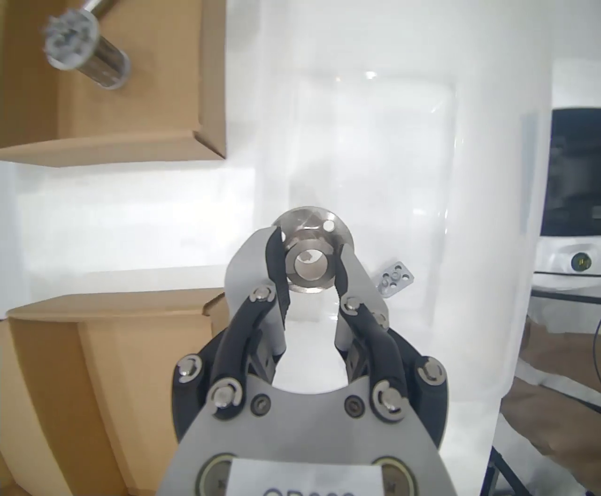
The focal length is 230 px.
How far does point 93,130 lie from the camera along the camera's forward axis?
22.1 cm

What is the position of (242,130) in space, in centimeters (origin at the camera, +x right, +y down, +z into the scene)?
(-5.0, -12.1, 22.5)

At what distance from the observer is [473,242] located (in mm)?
237

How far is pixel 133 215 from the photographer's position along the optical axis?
9.29 inches

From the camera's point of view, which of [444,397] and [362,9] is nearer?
[444,397]

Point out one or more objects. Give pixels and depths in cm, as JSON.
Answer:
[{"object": "small drilled metal block", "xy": [396, 278], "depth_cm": 23.2}, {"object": "round metal flanged hub", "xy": [310, 257], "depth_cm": 13.5}]

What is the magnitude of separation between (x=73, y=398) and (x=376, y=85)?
1.591 feet

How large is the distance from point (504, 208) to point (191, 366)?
1.045ft

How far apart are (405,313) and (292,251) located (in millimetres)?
185

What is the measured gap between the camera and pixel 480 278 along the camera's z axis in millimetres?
242

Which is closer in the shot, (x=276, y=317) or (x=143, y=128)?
(x=276, y=317)

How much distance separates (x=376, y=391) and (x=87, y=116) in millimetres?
339

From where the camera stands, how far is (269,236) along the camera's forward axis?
119 mm

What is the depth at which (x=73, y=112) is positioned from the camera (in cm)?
21.8

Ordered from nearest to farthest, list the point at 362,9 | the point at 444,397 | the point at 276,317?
the point at 444,397 → the point at 276,317 → the point at 362,9

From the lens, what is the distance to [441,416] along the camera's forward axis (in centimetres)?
6.0

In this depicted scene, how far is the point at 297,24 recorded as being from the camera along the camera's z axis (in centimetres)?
21.2

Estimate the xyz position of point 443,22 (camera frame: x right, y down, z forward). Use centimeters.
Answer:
(15.5, -23.3, 20.6)
